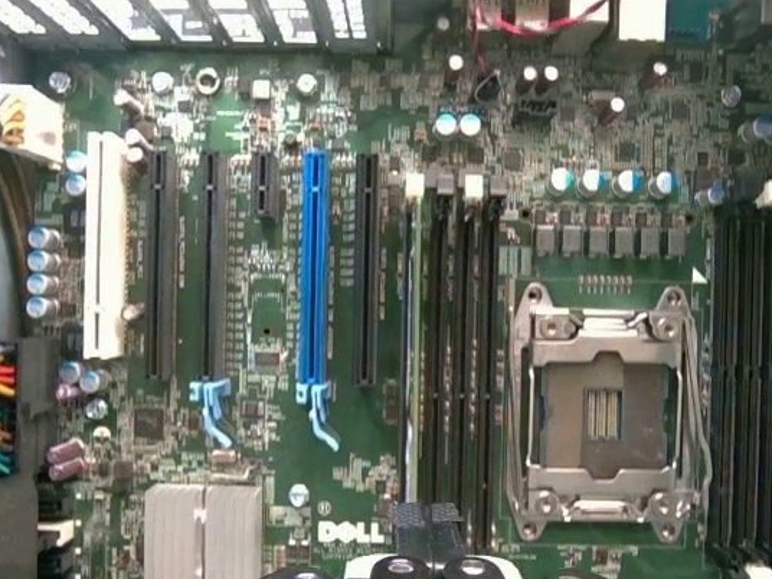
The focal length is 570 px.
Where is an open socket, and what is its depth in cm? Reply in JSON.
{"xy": [605, 409], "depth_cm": 22.7}
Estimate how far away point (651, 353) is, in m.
0.22
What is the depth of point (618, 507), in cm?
22.4
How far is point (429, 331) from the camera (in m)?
0.23
